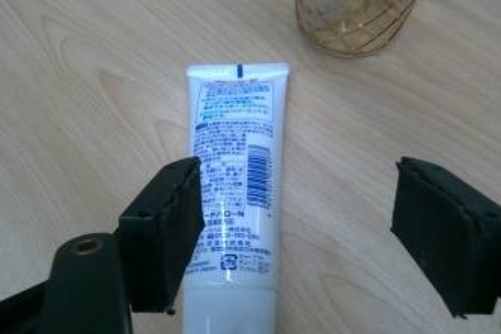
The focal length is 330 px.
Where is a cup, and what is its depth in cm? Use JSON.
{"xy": [351, 9], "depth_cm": 17.7}
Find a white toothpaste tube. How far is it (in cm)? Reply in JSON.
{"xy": [236, 92], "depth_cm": 18.0}
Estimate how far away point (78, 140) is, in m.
0.19
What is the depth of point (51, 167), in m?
0.18
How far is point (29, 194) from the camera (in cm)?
17.9
